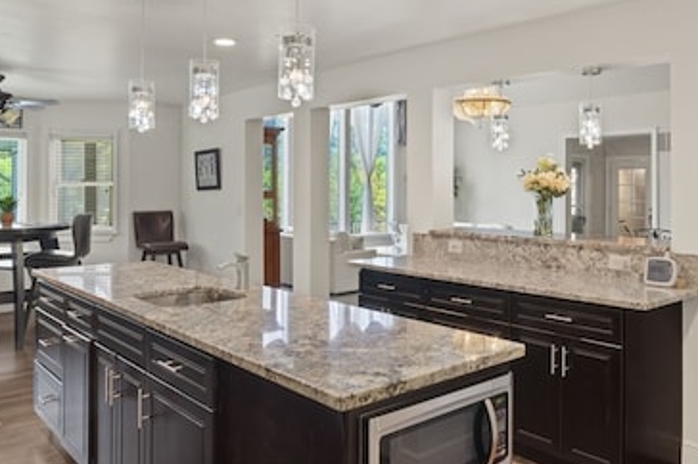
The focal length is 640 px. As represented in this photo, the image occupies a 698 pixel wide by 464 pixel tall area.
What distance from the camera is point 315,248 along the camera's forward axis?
224 inches

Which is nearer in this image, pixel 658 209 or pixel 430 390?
pixel 430 390

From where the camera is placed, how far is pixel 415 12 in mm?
3610

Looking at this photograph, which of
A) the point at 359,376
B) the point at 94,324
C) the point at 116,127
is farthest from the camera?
the point at 116,127

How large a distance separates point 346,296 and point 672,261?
493cm

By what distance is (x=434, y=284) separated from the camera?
3655 mm

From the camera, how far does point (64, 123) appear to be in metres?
7.61

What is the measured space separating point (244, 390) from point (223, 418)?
0.16 metres

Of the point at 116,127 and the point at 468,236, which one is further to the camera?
the point at 116,127

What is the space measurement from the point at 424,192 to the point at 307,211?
1480mm

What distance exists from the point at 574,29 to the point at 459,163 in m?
6.89

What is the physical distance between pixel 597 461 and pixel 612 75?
221 inches

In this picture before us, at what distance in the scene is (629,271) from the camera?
3.29 m

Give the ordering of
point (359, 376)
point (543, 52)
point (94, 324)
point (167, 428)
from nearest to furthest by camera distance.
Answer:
point (359, 376) → point (167, 428) → point (94, 324) → point (543, 52)

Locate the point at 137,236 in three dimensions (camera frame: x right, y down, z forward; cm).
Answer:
(-251, 4, 787)

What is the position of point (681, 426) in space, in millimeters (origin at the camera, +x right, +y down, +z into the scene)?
(1656, 966, 3102)

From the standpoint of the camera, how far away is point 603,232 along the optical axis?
29.9ft

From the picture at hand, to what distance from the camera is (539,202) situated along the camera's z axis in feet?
13.4

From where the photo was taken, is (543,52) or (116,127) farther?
(116,127)

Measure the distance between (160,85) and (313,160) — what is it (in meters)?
1.98

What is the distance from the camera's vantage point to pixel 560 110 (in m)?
8.92

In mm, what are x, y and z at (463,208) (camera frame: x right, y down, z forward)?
(1903, -402, 10427)

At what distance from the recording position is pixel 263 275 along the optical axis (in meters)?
7.91
